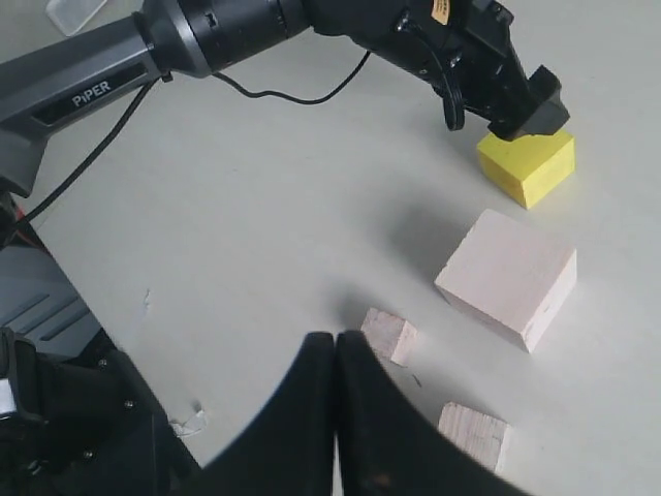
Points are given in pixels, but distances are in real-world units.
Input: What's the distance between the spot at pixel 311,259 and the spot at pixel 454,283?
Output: 211 mm
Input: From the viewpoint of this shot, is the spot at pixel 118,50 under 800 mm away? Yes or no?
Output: yes
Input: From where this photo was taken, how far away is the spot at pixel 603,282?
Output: 454 mm
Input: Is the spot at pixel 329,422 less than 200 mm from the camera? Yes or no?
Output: yes
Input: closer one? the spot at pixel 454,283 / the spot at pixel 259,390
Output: the spot at pixel 454,283
